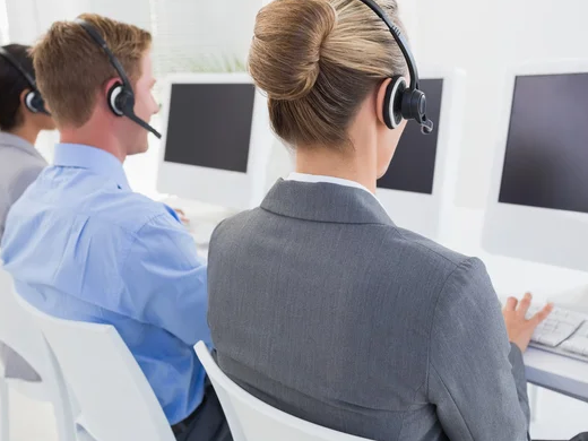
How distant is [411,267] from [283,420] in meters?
0.20

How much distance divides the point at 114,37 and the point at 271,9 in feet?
2.20

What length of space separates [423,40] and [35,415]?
2227 mm

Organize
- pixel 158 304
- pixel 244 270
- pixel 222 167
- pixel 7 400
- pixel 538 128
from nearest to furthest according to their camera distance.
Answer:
pixel 244 270 < pixel 158 304 < pixel 538 128 < pixel 7 400 < pixel 222 167

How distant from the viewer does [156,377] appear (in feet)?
3.53

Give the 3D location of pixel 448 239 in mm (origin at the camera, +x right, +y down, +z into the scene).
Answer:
(435, 53, 1601)

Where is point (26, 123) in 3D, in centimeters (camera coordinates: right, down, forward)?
(-84, -30, 178)

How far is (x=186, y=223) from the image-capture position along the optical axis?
2.01m

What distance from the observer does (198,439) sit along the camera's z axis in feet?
3.66

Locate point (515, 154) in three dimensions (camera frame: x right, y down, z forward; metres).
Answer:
(0.50, -0.15, 1.29)

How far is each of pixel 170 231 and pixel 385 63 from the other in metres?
0.51

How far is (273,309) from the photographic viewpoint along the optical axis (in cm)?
68

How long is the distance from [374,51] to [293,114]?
0.43 feet

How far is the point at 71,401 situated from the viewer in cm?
127

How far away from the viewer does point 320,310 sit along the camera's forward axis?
0.64 metres

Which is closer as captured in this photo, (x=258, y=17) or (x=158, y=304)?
(x=258, y=17)

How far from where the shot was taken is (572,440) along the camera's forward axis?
3.45ft

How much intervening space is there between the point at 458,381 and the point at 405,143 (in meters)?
0.92

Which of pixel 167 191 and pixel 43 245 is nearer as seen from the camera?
pixel 43 245

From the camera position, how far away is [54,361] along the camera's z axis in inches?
45.6

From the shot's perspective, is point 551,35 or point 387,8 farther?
point 551,35

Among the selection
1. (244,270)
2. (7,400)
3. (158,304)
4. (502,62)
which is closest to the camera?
(244,270)

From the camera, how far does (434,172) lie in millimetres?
1384
